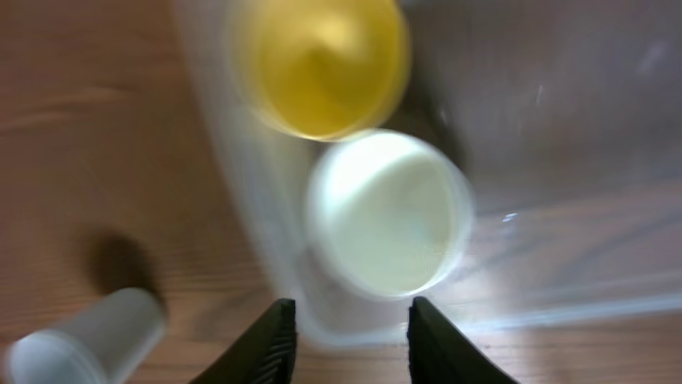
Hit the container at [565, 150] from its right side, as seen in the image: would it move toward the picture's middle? Yes
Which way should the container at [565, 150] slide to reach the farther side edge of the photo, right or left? Left
